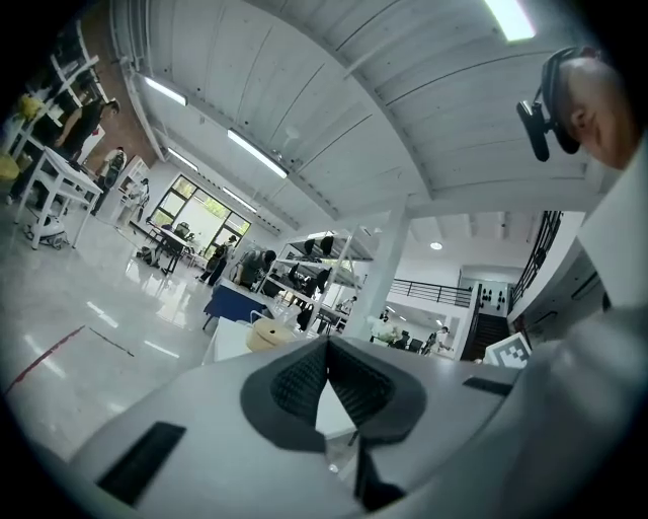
The tan box near <268, 339> sits 0.49 m from the camera.
The point at <444, 213> sits 1.63 m from the camera.
In this image, the depth of the point at <263, 235> is roughly 4.73 m.
The distance from the camera to the point at <247, 331> is 0.65 m.
Between the point at <265, 217> and the point at <397, 154>, the lens is nearest to the point at <397, 154>.
The distance between the camera and the point at <334, 126> comes out to 1.53 m.
